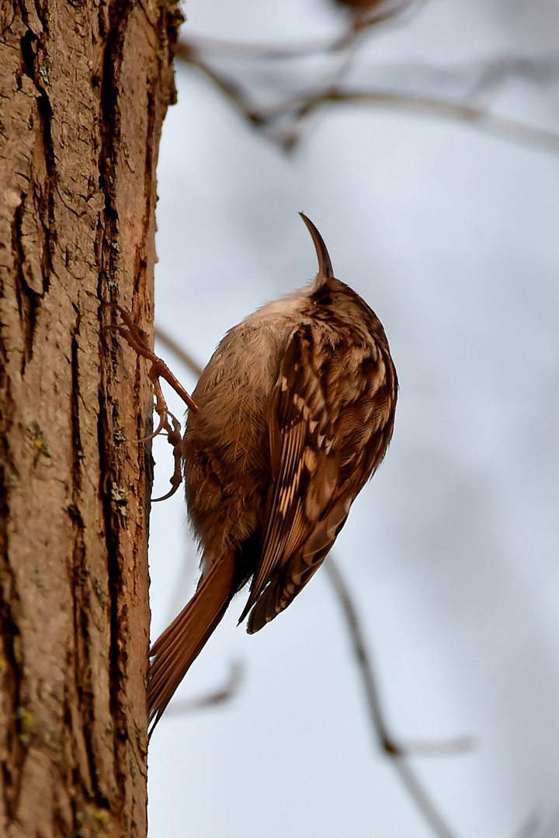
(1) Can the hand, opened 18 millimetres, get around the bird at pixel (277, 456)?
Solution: No
